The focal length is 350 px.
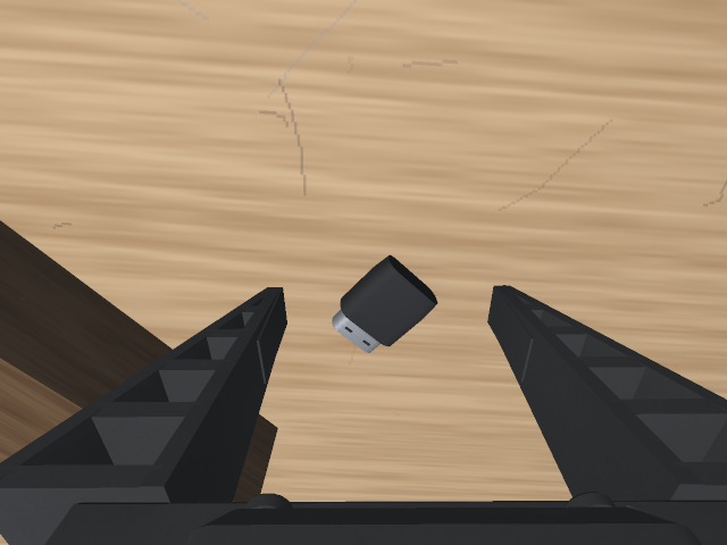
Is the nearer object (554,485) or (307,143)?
(307,143)

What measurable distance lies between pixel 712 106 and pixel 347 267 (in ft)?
0.34

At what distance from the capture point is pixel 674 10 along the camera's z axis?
3.13 inches

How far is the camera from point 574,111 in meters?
0.09

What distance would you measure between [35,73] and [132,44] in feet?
0.09

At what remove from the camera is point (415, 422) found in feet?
0.46

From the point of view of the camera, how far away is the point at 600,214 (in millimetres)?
101

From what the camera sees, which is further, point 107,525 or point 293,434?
point 293,434

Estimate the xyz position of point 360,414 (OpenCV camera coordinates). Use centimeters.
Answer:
(-0.1, 5.6, 13.8)

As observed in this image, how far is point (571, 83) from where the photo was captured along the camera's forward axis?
86mm

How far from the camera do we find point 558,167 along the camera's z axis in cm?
9.5

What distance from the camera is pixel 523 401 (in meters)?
0.13

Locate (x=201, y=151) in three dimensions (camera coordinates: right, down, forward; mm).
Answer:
(-43, -32, 94)

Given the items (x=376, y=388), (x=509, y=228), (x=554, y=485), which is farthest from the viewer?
(x=554, y=485)

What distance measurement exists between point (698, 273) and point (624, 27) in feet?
0.25

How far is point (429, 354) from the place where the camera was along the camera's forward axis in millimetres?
124
